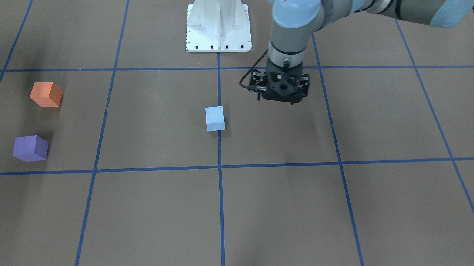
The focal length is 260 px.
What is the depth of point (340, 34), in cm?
110.7
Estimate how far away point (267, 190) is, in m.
0.809
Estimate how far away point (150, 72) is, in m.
0.971
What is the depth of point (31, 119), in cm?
86.6
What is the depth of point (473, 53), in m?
1.092
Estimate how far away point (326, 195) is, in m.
0.810
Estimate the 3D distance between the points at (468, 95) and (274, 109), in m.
0.781
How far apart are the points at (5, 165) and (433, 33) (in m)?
1.714
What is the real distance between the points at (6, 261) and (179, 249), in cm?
46.4
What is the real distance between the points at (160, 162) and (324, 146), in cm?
55.6
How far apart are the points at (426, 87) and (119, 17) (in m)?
1.280
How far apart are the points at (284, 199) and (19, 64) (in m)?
1.085
